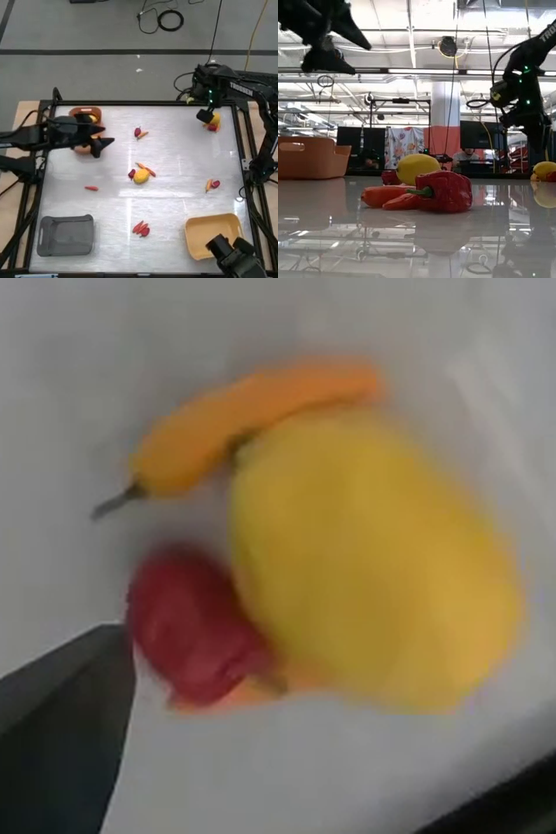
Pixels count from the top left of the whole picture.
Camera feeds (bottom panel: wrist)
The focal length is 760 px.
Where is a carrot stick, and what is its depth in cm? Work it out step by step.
Pixel: (250, 412)
Edge pixels: (128, 473), (362, 362)
Apparent size = sqrt((362 - 128)^2 + (473 - 362)^2) = 259 px
True size: about 5.5 cm
Distance from the camera = focal length * true size / apparent size = 760 * 5.5 / 259 = 16.1 cm
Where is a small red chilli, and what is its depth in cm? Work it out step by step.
Pixel: (195, 625)
Edge pixels: (148, 556), (232, 691)
Apparent size = sqrt((232 - 148)^2 + (691 - 556)^2) = 159 px
True size: about 3.7 cm
Distance from the camera = focal length * true size / apparent size = 760 * 3.7 / 159 = 17.7 cm
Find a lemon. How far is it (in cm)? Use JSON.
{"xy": [370, 562], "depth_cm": 14.1}
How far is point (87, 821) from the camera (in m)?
0.091
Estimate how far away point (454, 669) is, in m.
0.146
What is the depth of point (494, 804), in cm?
22.9
